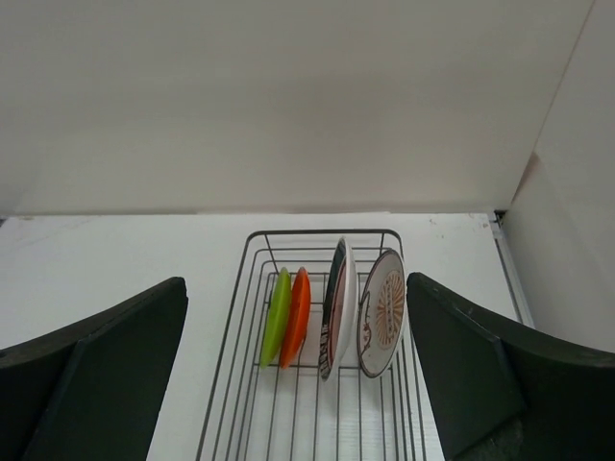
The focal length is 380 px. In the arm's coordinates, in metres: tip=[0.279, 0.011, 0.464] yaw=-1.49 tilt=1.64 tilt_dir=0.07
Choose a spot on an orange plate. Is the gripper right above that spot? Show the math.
Orange plate: pixel (302, 297)
Spot straight below the gripper: below the picture
Offset right in the picture ≈ -0.035 m
Offset up in the picture ≈ 0.195 m
Picture right, in the arm's axes = (cos(yaw), sin(yaw)) = (cos(-1.49), sin(-1.49)) = (0.081, -0.997)
Picture up, in the arm's axes = (-sin(yaw), cos(yaw)) = (0.997, 0.081)
Move = offset right × picture right + offset up × picture up = -0.035 × (0.081, -0.997) + 0.195 × (0.997, 0.081) = (0.192, 0.051) m
New position = tip + move = (0.279, 0.011) + (0.192, 0.051) = (0.471, 0.062) m
Length of the move = √(0.192² + 0.051²) = 0.199 m
Lined up (within 0.02 m)? 0.199 ≥ 0.02, so no
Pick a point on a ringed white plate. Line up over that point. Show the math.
Ringed white plate: pixel (381, 324)
Spot straight below the gripper: below the picture
Offset right in the picture ≈ 0.069 m
Offset up in the picture ≈ 0.192 m
Picture right, in the arm's axes = (cos(yaw), sin(yaw)) = (cos(-1.49), sin(-1.49)) = (0.081, -0.997)
Picture up, in the arm's axes = (-sin(yaw), cos(yaw)) = (0.997, 0.081)
Move = offset right × picture right + offset up × picture up = 0.069 × (0.081, -0.997) + 0.192 × (0.997, 0.081) = (0.197, -0.053) m
New position = tip + move = (0.279, 0.011) + (0.197, -0.053) = (0.476, -0.042) m
Length of the move = √(0.197² + (-0.053)²) = 0.204 m
Already lined up (within 0.02 m)? 0.204 ≥ 0.02, so no
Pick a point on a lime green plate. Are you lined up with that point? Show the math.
Lime green plate: pixel (281, 302)
Spot straight below the gripper: below the picture
Offset right in the picture ≈ -0.064 m
Offset up in the picture ≈ 0.193 m
Picture right, in the arm's axes = (cos(yaw), sin(yaw)) = (cos(-1.49), sin(-1.49)) = (0.081, -0.997)
Picture up, in the arm's axes = (-sin(yaw), cos(yaw)) = (0.997, 0.081)
Move = offset right × picture right + offset up × picture up = -0.064 × (0.081, -0.997) + 0.193 × (0.997, 0.081) = (0.187, 0.079) m
New position = tip + move = (0.279, 0.011) + (0.187, 0.079) = (0.466, 0.090) m
Length of the move = √(0.187² + 0.079²) = 0.203 m
Lined up (within 0.02 m)? 0.203 ≥ 0.02, so no
